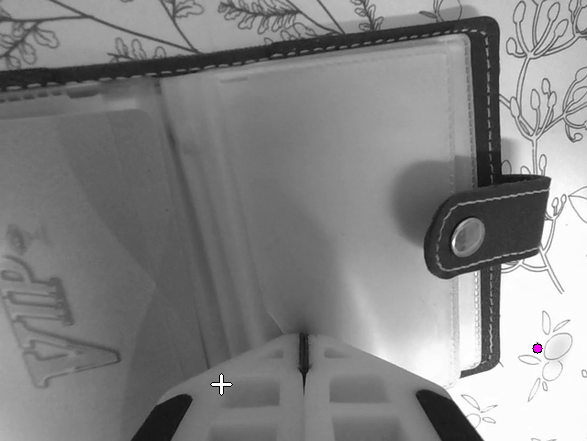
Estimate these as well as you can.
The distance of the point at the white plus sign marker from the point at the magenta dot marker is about 11.8 cm.
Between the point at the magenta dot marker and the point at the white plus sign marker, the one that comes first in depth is the point at the white plus sign marker.
